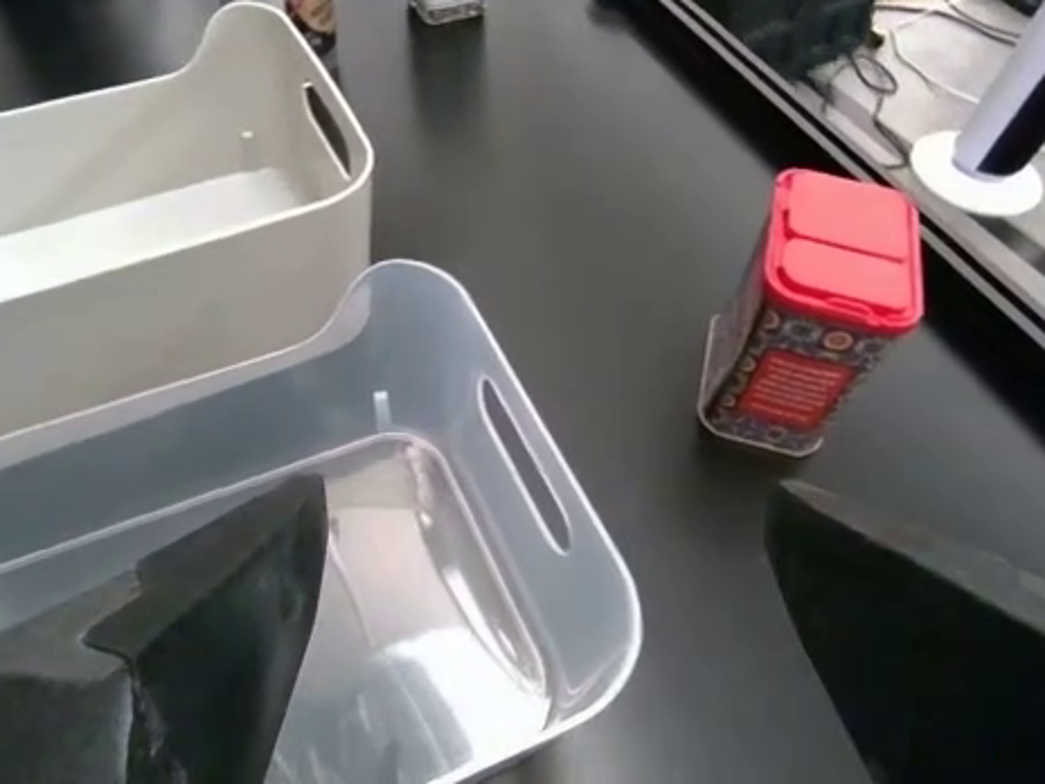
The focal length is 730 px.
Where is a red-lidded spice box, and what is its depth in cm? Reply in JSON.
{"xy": [811, 312], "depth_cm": 22.0}
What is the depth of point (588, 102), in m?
0.417
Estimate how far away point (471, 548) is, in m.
0.253
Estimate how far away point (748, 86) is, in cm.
40.7
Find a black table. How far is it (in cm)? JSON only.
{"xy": [654, 221], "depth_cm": 35.7}
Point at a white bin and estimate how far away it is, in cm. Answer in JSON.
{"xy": [91, 221], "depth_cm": 33.6}
